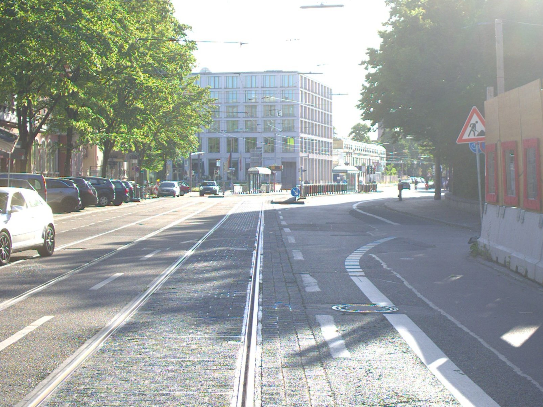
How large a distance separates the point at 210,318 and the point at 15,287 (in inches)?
176

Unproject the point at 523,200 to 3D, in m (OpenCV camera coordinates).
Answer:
(4.36, -0.04, 20.06)

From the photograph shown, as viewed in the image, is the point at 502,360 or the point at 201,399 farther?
the point at 502,360

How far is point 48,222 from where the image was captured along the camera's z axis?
892 inches

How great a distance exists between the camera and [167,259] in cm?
2073

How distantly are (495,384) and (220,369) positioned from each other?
2.10m

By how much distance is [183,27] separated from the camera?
205 ft

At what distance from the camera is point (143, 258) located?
20.7 meters

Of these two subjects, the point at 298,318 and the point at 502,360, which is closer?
the point at 502,360

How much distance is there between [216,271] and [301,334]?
7353 millimetres

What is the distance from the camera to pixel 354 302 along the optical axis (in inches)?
546

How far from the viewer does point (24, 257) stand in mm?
21407

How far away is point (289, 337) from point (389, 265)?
28.5 feet

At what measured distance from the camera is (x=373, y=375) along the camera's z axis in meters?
8.91

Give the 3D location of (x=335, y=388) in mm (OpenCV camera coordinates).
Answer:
(448, 1296, 8197)

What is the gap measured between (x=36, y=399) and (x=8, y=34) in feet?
93.6

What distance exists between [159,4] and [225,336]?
4153 cm

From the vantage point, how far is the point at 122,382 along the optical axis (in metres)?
8.46

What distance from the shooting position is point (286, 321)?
12.2m

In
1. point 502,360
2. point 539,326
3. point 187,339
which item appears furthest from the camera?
point 539,326

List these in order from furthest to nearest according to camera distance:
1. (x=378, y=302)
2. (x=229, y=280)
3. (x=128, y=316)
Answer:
(x=229, y=280), (x=378, y=302), (x=128, y=316)

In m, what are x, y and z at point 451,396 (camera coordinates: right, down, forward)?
(1.24, 1.32, 8.00)

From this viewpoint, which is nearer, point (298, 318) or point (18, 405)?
point (18, 405)
